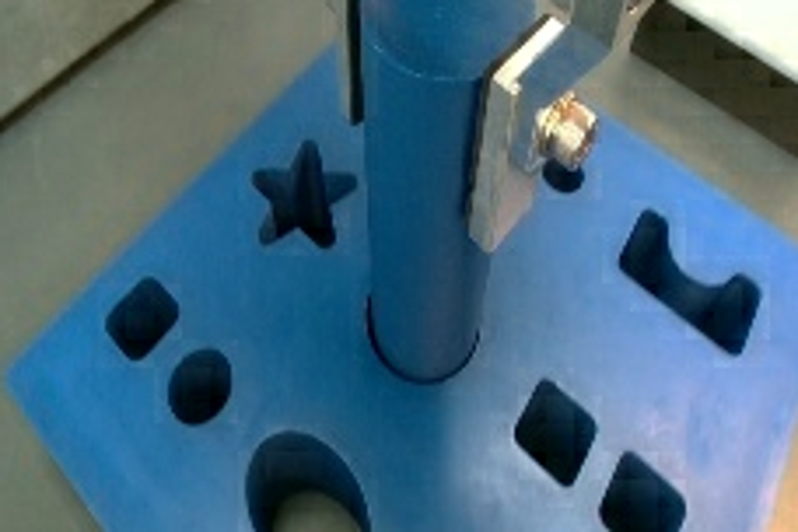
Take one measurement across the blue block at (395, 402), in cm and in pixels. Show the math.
Real size ≈ 25.4 cm
Edge pixels: (50, 328), (775, 485)
Size in pixels = sqrt((775 - 50)^2 + (485 - 328)^2) = 742 px
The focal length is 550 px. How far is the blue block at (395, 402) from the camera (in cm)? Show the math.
Distance = focal length * real size / size in pixels = 550 * 25.4 / 742 = 18.8 cm
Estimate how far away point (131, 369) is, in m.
0.191
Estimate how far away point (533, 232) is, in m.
0.222
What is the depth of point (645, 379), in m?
0.194
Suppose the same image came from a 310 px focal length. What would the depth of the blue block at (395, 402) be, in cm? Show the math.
Distance = focal length * real size / size in pixels = 310 * 25.4 / 742 = 10.6 cm
